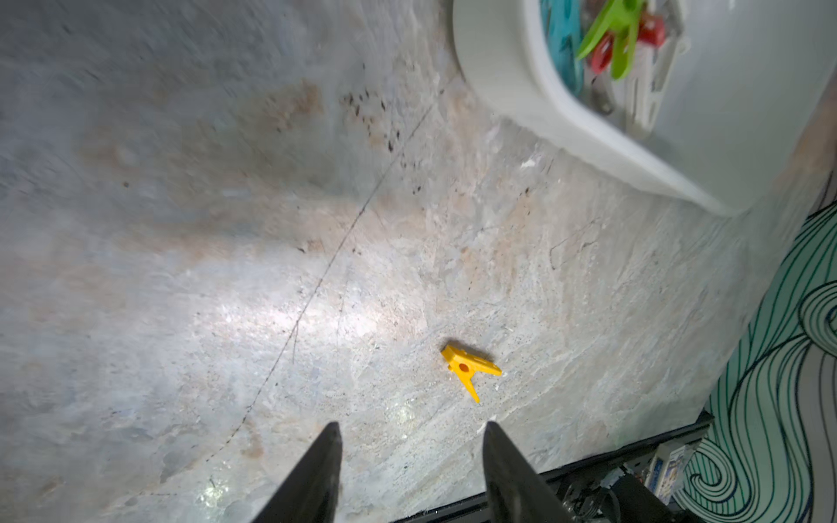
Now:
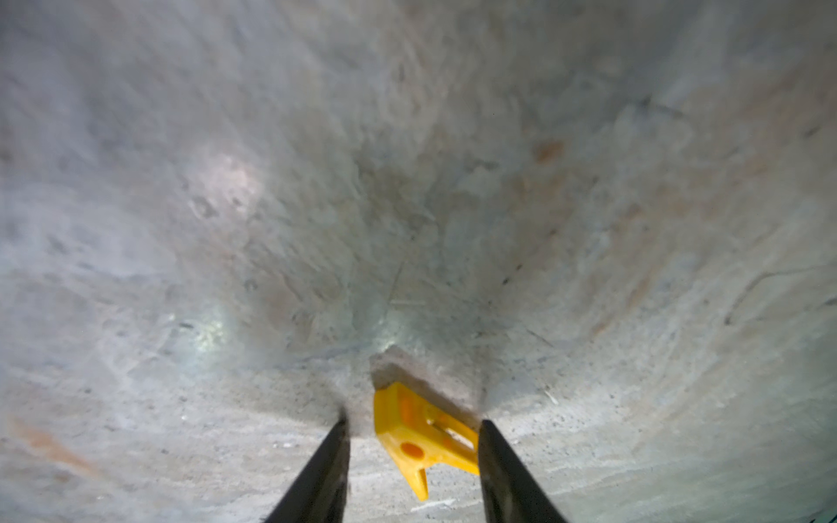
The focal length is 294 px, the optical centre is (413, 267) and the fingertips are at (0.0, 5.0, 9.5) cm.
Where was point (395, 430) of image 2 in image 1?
[453, 358]
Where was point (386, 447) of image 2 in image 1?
[452, 371]
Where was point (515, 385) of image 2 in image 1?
[491, 328]
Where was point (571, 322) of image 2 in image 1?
[497, 293]
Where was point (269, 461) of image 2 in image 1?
[406, 414]
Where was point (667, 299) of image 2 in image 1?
[525, 271]
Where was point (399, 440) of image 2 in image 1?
[457, 363]
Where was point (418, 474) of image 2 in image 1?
[470, 382]
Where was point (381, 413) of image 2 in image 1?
[447, 357]
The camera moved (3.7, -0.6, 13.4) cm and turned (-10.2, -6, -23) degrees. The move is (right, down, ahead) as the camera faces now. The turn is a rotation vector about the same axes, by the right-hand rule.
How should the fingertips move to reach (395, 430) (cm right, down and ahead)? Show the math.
Match in image 1: (453, 358)
Lens distortion: small
Corrected for the turn = (453, 358) rotated by (10.2, 6, 23) degrees = (454, 319)
Parallax in y = 319 - 430 = -111 px
Pixels from centre = 319 - 267 = 52 px
Depth = (focal length · move down - pixels from centre · move ahead) / parallax = (294 · (-0.6) - 52 · 13.4) / (-111) = (-176.4 - 696.8) / (-111) = -873.2 / (-111) = 7.9 cm
Right of the camera ≈ -0.5 cm
Down from the camera ≈ 4.1 cm
From the fingertips = (right, down, depth) - fingertips = (-0.5, 4.1, 7.9) - (0.0, 5.0, 9.5) = (-0.5, -0.9, -1.6) cm
Between the fingers? maybe
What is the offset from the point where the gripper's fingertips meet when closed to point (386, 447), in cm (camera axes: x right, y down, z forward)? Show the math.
Match in image 1: (452, 371)
Lens distortion: small
Corrected for the turn = (452, 371) rotated by (10.2, 6, 23) degrees = (448, 330)
Parallax in y = 330 - 447 = -117 px
Pixels from centre = 330 - 267 = 63 px
Depth = (focal length · move down - pixels from centre · move ahead) / parallax = (294 · (-0.6) - 63 · 13.4) / (-117) = (-176.4 - 844.2) / (-117) = -1020.6 / (-117) = 8.7 cm
Right of the camera ≈ -0.8 cm
Down from the camera ≈ 5.0 cm
From the fingertips = (right, down, depth) - fingertips = (-0.8, 5.0, 8.7) - (0.0, 5.0, 9.5) = (-0.8, 0.0, -0.8) cm
Between the fingers? yes
